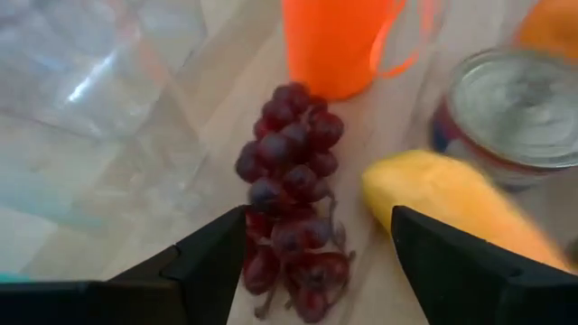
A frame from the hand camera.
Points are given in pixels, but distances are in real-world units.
Measured point to point, the spot at [444, 214] and the spot at [301, 184] are 7.2 centimetres apart.
Seen from the camera, the spot at [127, 104] lies at a depth of 24.2 centimetres.
Of the two, the spot at [444, 214] and the spot at [230, 17], the one nearest the camera is the spot at [444, 214].
Of the spot at [301, 184] and the spot at [214, 135], the lower depth value goes to the spot at [301, 184].
A string stretched from the spot at [127, 104] to the spot at [532, 92] would measure 29.3 centimetres.
The scene depth at the spot at [157, 215] is 19.4 centimetres.
